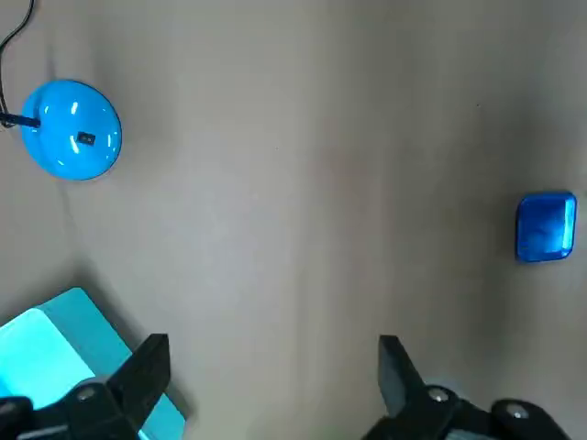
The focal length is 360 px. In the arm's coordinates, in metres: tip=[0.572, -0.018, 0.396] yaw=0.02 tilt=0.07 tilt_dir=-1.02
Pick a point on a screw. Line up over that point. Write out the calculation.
Screw: at (516, 410)
Going straight down, the gripper lands at: (284, 209)
Error right in the picture ≈ 0.062 m
Error up in the picture ≈ 0.016 m (measured parallel to the ground, though from here the point appears below the landing spot)
Picture right, in the arm's axes = (cos(yaw), sin(yaw)) = (cos(0.02), sin(0.02)) = (1.000, 0.020)
Picture up, in the arm's axes = (-sin(yaw), cos(yaw)) = (-0.020, 1.000)
Move = error right * picture right + error up * picture up = 0.062 * (1.000, 0.020) + 0.016 * (-0.020, 1.000) = (0.062, 0.017) m
New position = tip + move = (0.572, -0.018) + (0.062, 0.017) = (0.634, -0.001) m
Distance to move = sqrt(0.062^2 + 0.017^2) = 0.064 m
Lined up before moving (within 0.02 m)? 0.064 >= 0.02, so no
